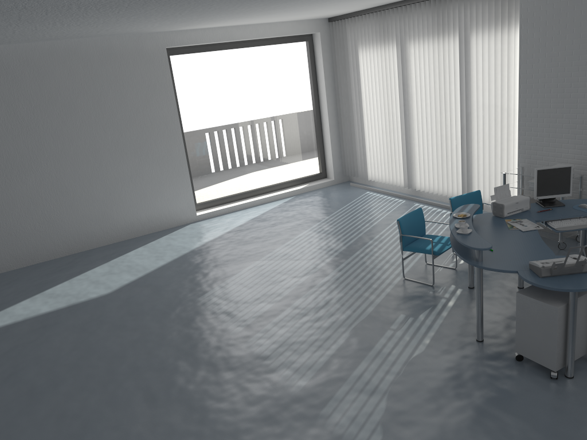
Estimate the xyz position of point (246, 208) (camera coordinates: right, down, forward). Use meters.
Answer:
(-0.89, -0.22, 9.52)

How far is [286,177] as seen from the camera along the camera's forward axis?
33.6 ft

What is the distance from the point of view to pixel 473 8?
6887 millimetres

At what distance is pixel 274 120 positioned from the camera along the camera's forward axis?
983cm

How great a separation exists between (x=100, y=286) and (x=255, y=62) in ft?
16.4

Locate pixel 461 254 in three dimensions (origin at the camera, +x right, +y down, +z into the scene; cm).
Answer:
(145, 29, 439)

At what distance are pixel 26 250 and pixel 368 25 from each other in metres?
6.64

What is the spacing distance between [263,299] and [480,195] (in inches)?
117

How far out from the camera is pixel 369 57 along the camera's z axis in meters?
8.84

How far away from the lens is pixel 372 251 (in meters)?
6.73

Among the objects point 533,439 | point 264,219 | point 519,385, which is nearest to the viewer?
point 533,439

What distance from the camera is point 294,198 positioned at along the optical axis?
385 inches

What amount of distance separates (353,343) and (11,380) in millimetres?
3202

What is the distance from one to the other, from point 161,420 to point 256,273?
9.01 ft

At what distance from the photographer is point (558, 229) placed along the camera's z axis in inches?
190

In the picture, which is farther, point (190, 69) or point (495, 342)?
point (190, 69)

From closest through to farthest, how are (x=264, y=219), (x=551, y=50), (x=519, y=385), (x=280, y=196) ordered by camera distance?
(x=519, y=385) < (x=551, y=50) < (x=264, y=219) < (x=280, y=196)

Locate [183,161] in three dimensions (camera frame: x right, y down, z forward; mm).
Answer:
(-1897, -1010, 8740)

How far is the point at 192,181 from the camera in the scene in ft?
30.3

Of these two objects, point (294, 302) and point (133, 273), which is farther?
point (133, 273)

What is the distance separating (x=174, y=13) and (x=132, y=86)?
8.10ft

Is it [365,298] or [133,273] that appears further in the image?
[133,273]

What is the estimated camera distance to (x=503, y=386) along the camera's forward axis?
383cm
